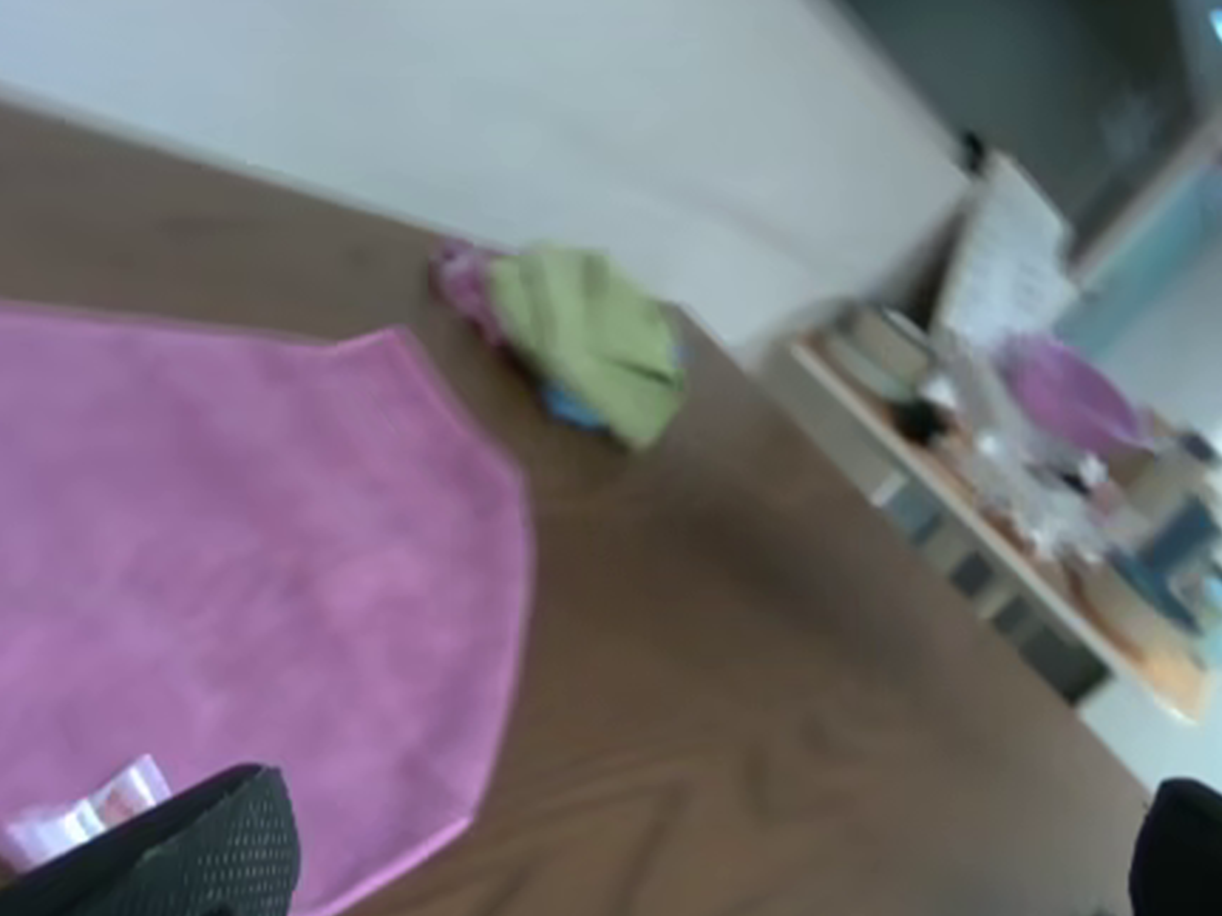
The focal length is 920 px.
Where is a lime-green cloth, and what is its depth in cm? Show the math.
Location: (591, 333)
Edge pixels: (508, 258), (679, 408)
Apparent size = sqrt((679 - 508)**2 + (408 - 258)**2) = 227 px
True size ~ 17.7 cm
Depth = focal length * true size / apparent size = 920 * 17.7 / 227 = 71.7 cm
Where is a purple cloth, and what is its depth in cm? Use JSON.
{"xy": [185, 520], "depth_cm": 36.5}
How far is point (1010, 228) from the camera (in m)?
1.49
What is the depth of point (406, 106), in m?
0.75
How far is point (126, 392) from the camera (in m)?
0.40
